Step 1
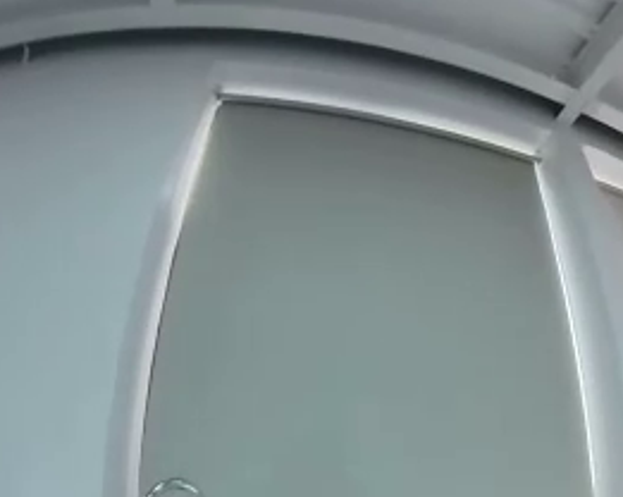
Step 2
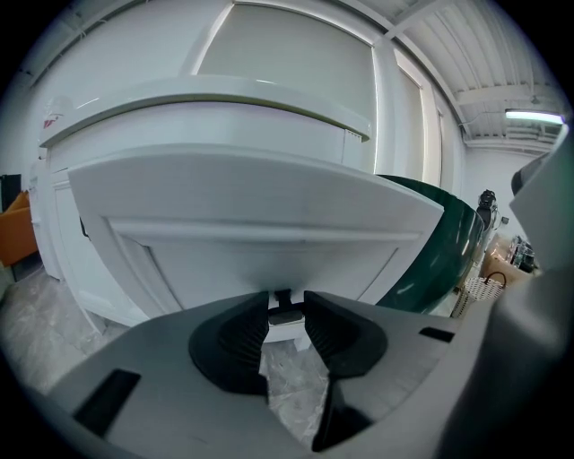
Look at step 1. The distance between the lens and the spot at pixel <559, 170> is 5.1 ft.
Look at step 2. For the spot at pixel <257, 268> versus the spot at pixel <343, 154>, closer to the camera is the spot at pixel <257, 268>.
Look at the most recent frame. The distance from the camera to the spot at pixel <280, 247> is 0.3 ft.
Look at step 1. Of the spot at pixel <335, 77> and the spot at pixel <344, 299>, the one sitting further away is the spot at pixel <335, 77>.
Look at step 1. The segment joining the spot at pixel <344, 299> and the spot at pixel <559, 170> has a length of 4.2 ft.
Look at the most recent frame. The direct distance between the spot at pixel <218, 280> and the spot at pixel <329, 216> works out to 0.3 ft.
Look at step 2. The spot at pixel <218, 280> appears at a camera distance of 0.3 ft.
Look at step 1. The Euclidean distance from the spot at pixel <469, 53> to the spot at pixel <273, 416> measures 5.5 ft.
